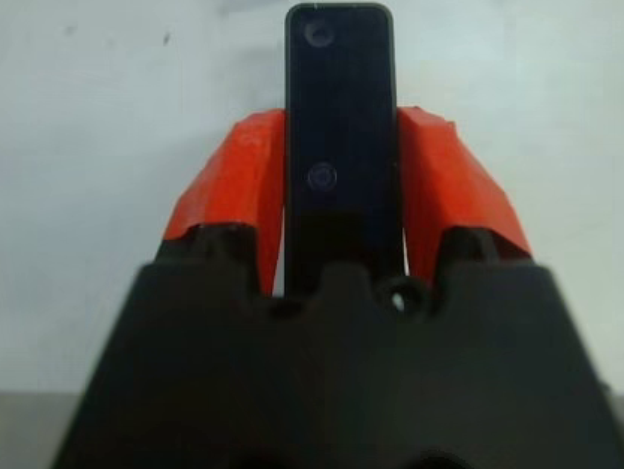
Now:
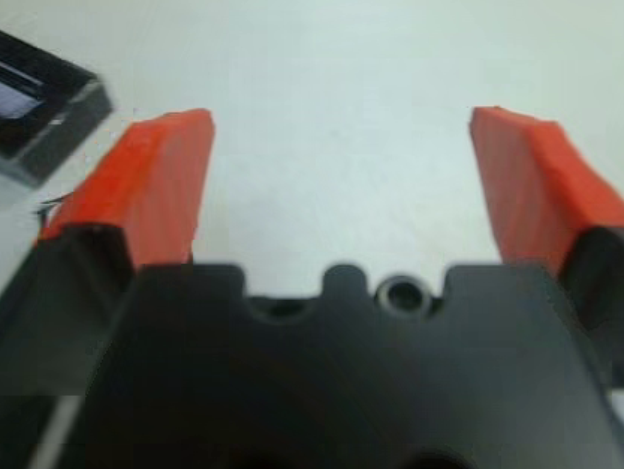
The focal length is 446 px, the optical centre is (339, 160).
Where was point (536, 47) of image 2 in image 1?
out of view
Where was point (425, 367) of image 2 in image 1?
on the gripper
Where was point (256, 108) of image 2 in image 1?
out of view
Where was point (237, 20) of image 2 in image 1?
out of view
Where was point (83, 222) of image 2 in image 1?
on the gripper
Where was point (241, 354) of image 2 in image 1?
on the gripper
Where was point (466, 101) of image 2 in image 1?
out of view
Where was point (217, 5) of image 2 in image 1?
out of view
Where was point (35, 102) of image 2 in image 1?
out of view
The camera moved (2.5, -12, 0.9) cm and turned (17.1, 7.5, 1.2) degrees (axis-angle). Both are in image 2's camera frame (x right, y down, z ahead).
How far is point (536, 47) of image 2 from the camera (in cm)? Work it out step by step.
Match in image 1: out of view, so can't triangulate
Depth by eye: about 29.8 cm
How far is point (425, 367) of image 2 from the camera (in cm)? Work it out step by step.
Match in image 1: it moves with the camera, so can't triangulate
Depth by eye: about 4.9 cm
